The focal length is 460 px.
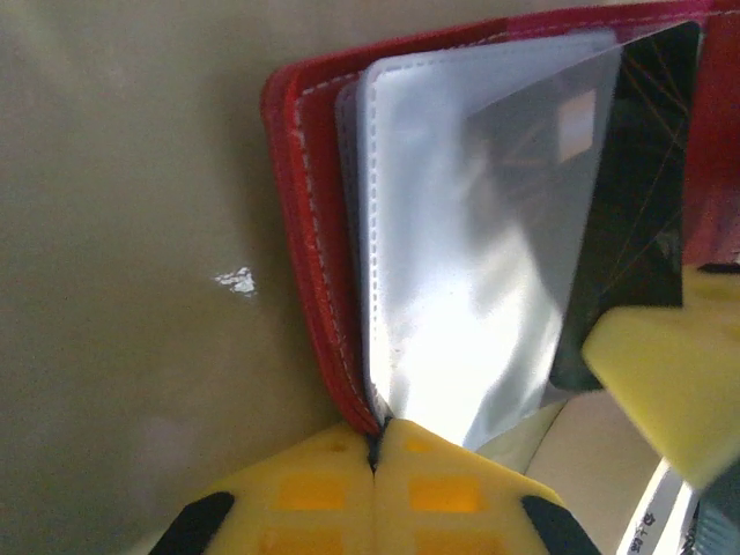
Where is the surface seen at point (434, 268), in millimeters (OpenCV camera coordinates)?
(11, -1, 77)

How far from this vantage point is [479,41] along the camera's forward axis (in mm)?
79

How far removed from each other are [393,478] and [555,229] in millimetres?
59

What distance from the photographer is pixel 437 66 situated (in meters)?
0.061

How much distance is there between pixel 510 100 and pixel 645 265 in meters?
0.057

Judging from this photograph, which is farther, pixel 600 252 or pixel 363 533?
pixel 600 252

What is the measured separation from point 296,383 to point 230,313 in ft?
0.066

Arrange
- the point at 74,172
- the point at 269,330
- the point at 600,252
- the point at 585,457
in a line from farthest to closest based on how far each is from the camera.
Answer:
the point at 585,457 → the point at 600,252 → the point at 269,330 → the point at 74,172

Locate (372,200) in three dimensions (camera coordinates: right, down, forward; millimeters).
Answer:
(0, -11, 63)

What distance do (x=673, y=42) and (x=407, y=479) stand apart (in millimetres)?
87

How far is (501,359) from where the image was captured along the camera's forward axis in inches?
4.00

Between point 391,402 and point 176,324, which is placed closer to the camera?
point 176,324

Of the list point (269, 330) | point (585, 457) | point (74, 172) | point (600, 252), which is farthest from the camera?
point (585, 457)

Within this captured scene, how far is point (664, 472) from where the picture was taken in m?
0.155

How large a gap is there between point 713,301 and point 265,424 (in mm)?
108

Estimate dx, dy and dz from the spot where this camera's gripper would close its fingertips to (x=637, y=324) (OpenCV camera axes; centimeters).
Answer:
(6.0, -1.9, 0.9)

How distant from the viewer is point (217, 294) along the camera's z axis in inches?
2.61

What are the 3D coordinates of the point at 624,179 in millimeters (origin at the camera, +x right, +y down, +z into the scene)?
(53, -20, 94)

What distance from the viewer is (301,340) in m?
0.080

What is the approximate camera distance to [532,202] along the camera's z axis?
0.086m

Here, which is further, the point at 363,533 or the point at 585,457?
the point at 585,457

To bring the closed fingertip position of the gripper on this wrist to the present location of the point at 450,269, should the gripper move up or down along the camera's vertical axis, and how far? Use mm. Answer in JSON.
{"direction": "up", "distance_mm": 31}

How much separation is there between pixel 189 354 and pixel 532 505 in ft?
0.173

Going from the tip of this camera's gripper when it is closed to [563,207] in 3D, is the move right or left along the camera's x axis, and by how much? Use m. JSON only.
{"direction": "right", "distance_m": 0.038}

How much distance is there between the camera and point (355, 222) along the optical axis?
67 millimetres

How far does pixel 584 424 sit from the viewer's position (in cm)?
17.0

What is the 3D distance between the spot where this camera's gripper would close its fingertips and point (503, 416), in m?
0.038
